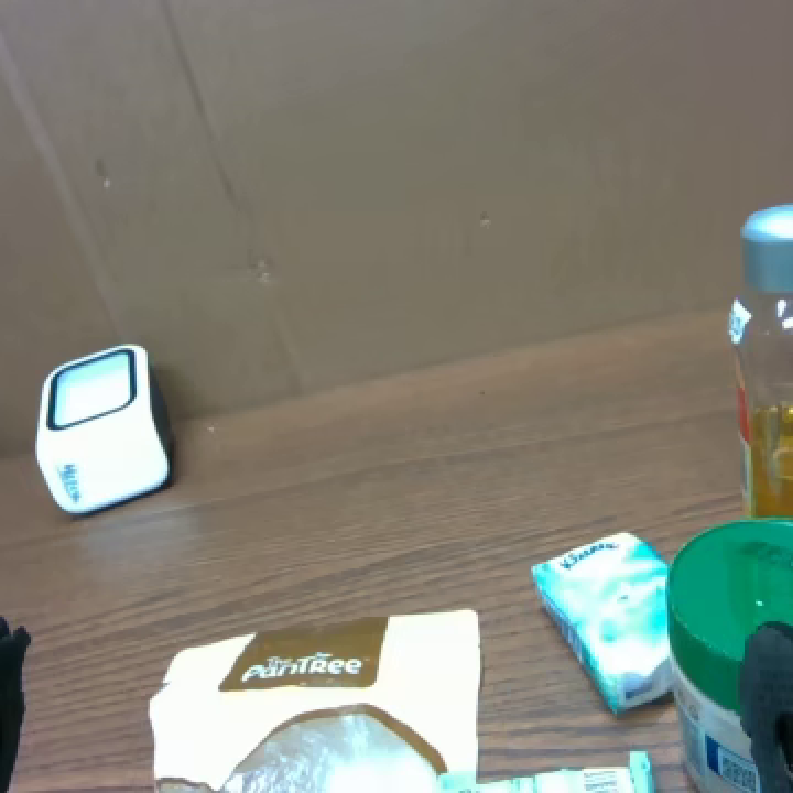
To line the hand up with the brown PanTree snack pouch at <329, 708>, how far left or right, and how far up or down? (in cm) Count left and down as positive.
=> (2.9, 16.4)
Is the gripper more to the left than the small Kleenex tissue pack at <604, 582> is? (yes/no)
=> yes
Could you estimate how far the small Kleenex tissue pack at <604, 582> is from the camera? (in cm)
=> 31.1
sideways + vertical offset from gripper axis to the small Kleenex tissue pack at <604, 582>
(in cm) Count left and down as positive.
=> (-8.9, 13.3)
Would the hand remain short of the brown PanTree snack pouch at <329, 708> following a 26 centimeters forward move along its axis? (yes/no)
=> no
